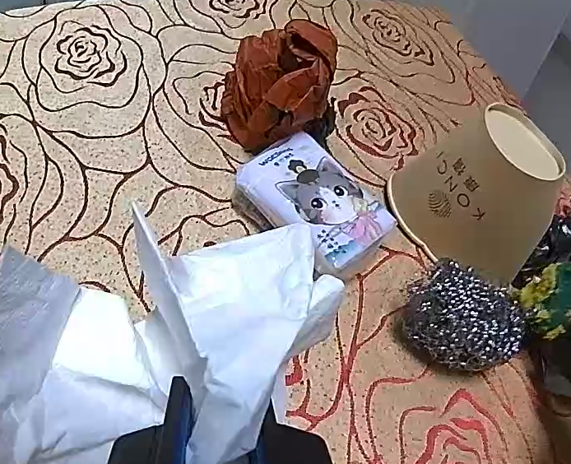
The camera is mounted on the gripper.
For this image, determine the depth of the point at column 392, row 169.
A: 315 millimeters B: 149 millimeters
A: 315 millimeters
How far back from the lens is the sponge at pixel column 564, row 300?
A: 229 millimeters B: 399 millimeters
A: 229 millimeters
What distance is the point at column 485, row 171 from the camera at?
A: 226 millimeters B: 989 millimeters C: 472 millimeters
A: 226 millimeters
